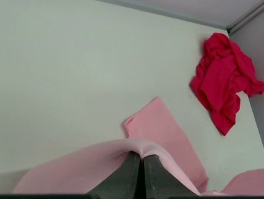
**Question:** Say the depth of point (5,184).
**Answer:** 43.8 cm

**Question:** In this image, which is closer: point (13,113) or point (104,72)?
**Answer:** point (13,113)

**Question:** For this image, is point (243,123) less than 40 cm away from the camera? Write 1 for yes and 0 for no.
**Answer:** 0

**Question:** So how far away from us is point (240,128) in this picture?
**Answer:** 79.5 cm

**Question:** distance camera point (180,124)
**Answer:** 67.8 cm

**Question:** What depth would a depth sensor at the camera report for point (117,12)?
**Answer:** 72.6 cm

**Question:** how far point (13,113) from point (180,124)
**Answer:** 41.9 cm

